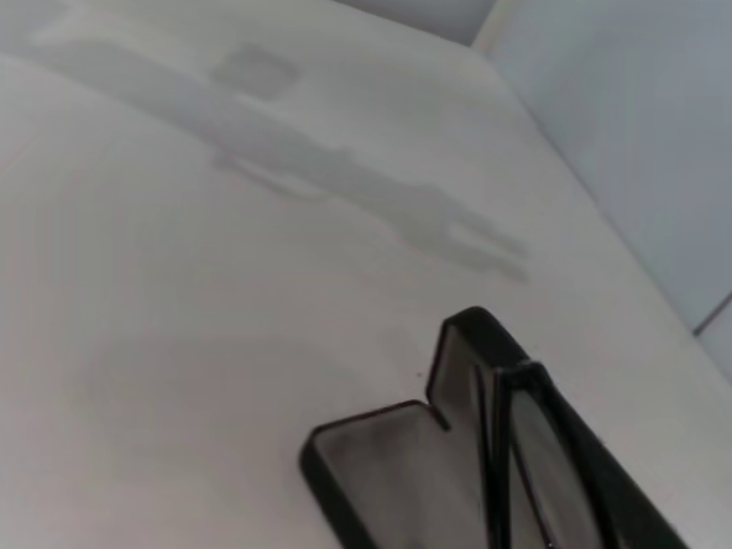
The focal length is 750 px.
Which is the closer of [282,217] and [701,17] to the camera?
[282,217]

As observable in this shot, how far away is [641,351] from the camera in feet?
1.448

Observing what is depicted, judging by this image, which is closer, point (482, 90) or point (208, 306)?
point (208, 306)

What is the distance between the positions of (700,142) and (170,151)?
340mm

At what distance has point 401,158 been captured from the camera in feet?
1.580

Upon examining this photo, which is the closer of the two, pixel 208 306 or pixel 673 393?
pixel 208 306

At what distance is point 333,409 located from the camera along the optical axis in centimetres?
29.9

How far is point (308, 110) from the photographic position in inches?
18.64

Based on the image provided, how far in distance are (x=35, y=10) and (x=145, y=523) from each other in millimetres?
319

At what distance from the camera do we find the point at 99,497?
0.756 feet

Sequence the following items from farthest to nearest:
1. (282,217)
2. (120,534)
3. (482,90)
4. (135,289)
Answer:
(482,90) > (282,217) > (135,289) > (120,534)

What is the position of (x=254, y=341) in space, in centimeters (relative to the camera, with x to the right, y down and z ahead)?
(-4.6, 2.8, 30.6)

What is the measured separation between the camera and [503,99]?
64.8 cm

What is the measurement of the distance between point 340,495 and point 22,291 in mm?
136

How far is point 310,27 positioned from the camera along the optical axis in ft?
1.883

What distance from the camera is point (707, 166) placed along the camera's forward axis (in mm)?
488

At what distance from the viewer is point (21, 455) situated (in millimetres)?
229

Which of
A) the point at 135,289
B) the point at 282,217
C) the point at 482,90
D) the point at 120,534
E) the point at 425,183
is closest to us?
the point at 120,534

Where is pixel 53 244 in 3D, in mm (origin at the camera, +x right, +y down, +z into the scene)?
(-123, -12, 297)

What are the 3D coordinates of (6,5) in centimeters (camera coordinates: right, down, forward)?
(-19.8, -14.9, 41.7)

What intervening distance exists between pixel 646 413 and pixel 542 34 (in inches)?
14.50

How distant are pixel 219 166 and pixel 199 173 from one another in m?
0.016

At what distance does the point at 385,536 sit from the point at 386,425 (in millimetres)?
47
